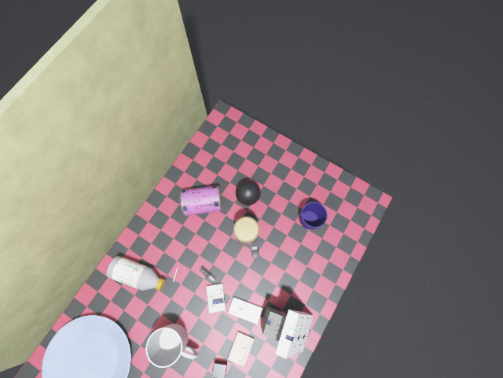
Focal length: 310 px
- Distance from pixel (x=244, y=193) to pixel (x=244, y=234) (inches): 5
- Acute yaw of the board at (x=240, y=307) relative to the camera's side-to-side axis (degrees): 20
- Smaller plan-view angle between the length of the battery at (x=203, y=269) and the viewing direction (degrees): 50
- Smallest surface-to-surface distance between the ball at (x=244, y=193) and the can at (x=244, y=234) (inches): 2
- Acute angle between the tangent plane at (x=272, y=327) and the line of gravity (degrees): 90
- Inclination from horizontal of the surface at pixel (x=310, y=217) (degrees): 1
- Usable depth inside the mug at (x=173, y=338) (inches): 4
